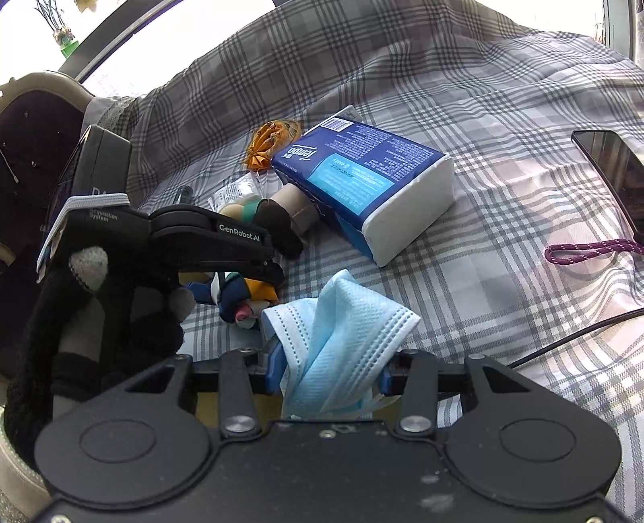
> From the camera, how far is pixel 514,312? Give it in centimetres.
19.1 centimetres
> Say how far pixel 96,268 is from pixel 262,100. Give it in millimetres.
481 millimetres
